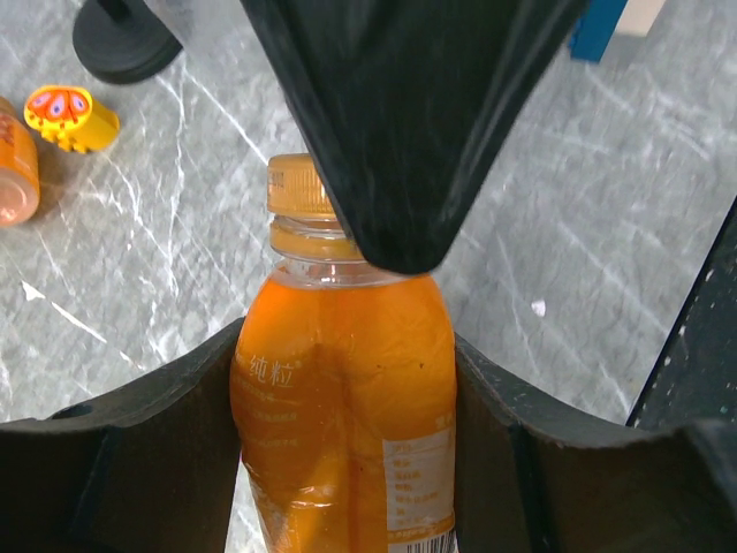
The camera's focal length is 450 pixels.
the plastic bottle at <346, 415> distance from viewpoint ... 10 centimetres
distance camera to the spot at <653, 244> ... 28 centimetres
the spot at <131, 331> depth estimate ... 33 centimetres
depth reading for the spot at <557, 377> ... 27 centimetres
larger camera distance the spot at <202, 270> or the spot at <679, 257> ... The spot at <202, 270>
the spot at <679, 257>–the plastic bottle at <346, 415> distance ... 27 centimetres
